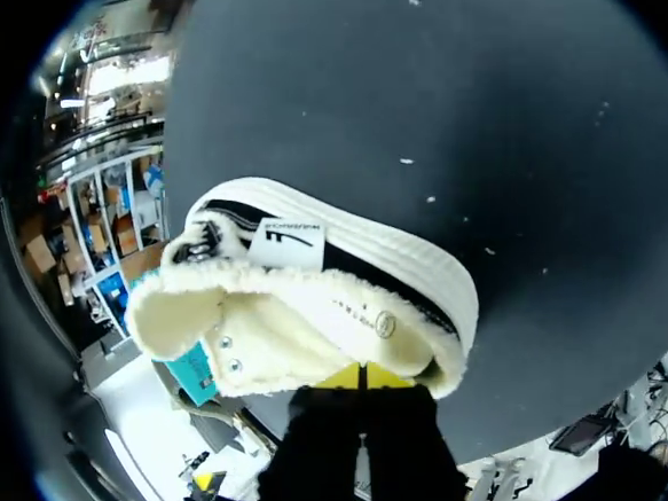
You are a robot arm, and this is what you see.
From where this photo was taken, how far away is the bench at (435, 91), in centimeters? 8.8
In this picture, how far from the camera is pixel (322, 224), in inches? 4.9
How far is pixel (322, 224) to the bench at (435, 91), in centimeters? 9.0
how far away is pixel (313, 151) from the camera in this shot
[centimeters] 14.6
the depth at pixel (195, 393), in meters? 0.494
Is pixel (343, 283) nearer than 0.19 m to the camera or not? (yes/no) yes
